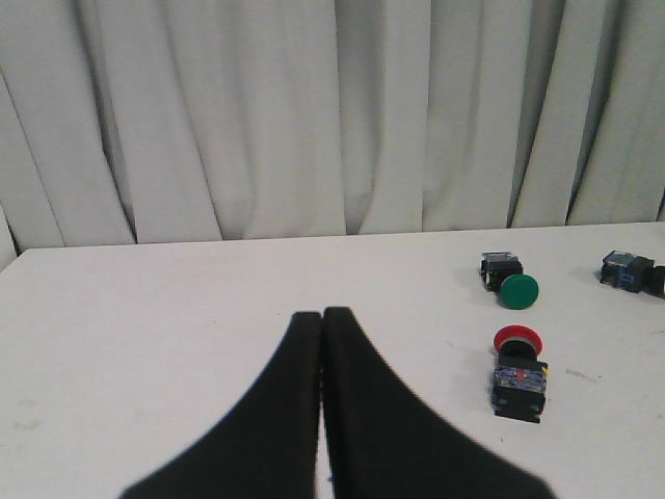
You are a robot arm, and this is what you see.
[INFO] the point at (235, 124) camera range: 64.8 cm.
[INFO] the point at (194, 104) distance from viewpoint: 64.0 cm.
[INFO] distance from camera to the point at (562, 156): 64.5 cm.
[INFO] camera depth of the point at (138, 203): 70.2 cm.
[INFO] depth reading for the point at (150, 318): 58.0 cm.
